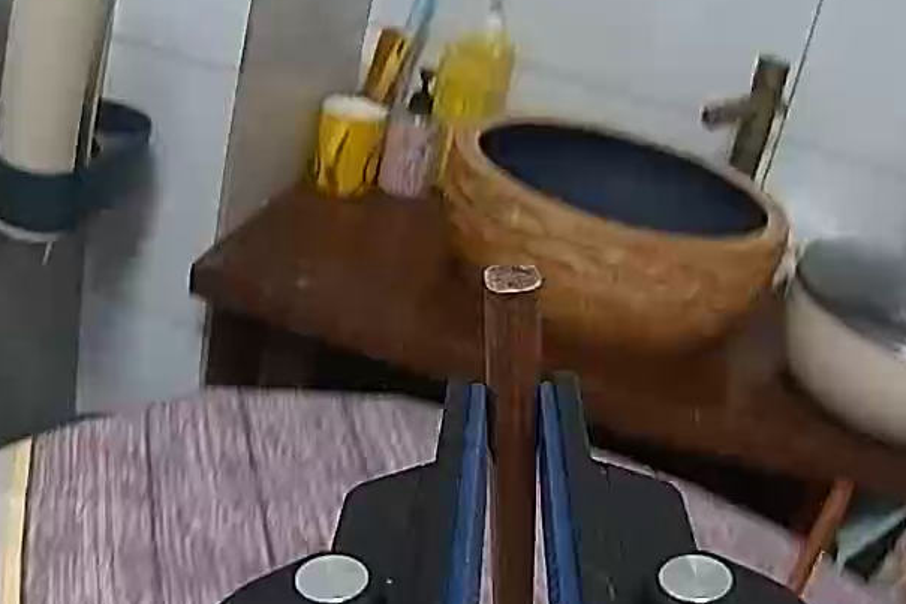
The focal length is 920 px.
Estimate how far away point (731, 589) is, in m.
0.075
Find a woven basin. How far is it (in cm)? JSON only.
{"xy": [656, 248], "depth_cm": 83.7}
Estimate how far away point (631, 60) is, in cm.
122.1
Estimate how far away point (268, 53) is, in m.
0.944
